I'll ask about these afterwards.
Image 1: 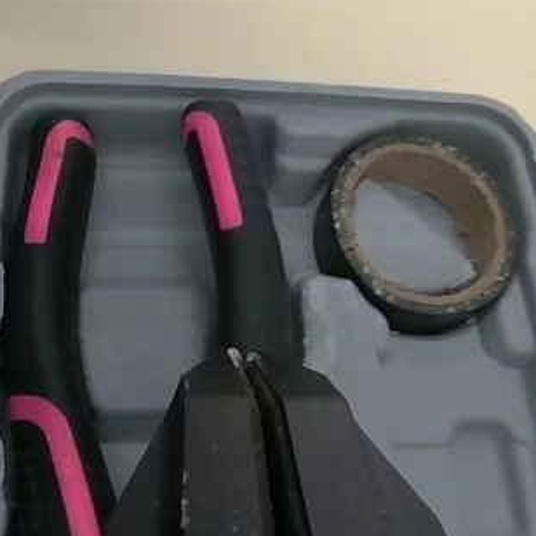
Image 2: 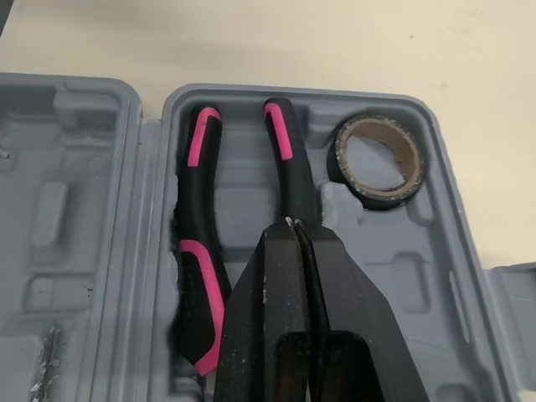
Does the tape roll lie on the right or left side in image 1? Right.
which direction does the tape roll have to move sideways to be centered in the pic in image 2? Left.
